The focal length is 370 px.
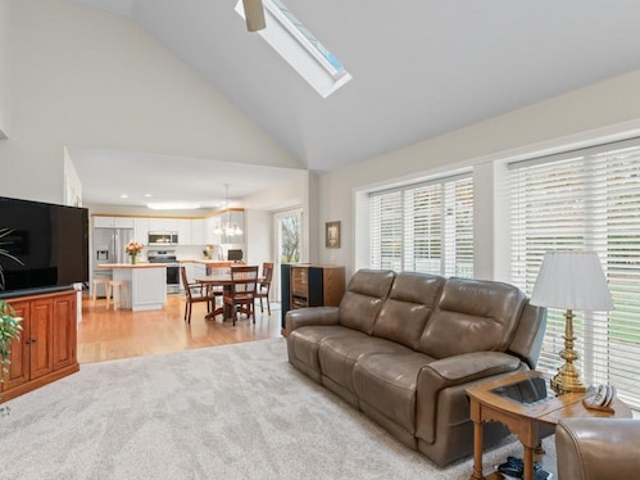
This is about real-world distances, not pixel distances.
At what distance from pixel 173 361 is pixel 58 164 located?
243cm

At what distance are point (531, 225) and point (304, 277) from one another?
2.88 meters

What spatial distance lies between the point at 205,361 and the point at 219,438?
67.3 inches

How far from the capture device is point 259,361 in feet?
13.3

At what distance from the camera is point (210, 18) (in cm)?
381

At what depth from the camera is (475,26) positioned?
2.56 meters

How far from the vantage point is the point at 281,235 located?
8.16 m

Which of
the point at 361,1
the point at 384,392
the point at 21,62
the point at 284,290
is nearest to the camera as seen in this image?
the point at 384,392

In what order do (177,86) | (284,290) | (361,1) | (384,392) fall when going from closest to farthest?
1. (384,392)
2. (361,1)
3. (177,86)
4. (284,290)

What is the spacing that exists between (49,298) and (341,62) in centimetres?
347

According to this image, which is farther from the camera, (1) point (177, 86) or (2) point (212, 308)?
(2) point (212, 308)

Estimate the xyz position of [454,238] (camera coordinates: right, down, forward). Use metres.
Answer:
(1.36, -0.02, 3.76)

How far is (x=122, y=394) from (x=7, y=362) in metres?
0.92

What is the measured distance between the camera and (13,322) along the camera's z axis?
8.11 ft

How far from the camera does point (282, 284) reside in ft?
18.5

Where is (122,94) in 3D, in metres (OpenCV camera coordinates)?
(-2.28, -1.68, 4.32)

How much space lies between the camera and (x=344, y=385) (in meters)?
2.85

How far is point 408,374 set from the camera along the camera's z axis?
7.65ft

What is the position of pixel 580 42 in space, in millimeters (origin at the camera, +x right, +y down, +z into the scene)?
(1609, -1216, 2329)

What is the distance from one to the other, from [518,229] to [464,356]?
141 cm

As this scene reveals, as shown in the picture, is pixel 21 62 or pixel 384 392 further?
pixel 21 62

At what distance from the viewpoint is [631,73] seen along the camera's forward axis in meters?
2.35

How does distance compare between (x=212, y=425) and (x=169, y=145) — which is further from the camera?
(x=169, y=145)
